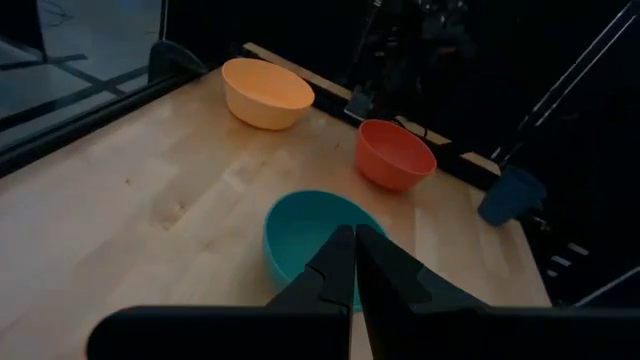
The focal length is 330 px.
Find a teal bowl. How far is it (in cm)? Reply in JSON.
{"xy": [305, 216], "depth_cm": 39.2}
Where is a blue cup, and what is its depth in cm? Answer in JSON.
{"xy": [516, 193], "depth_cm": 58.4}
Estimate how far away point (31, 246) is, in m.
0.288
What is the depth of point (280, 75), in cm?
63.9
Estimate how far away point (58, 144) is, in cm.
37.3
